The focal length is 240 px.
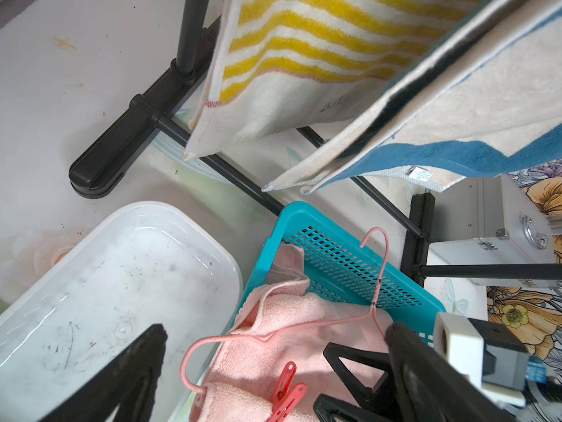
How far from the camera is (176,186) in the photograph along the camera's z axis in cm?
32.5

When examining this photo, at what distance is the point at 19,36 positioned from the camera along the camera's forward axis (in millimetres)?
271

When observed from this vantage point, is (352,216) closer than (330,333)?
No

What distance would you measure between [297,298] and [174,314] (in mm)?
159

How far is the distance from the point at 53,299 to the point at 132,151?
16.6 centimetres

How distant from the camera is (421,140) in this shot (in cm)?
22.3

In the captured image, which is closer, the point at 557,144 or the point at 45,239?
the point at 45,239

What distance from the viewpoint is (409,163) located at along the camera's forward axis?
295 millimetres

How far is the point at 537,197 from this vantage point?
2.044ft

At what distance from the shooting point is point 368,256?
334mm

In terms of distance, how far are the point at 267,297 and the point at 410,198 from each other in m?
0.514

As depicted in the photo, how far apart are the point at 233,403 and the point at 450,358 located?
170 mm

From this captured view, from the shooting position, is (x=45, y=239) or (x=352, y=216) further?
(x=352, y=216)

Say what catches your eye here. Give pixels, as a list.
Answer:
- pink hanger (228, 339)

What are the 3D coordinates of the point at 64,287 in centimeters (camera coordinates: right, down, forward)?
(-22.4, 7.4, 24.6)

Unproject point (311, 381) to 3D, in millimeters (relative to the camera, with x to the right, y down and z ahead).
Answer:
(36, 184, 279)

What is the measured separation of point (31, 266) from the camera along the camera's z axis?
241 mm

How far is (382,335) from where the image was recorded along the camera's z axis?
337 millimetres
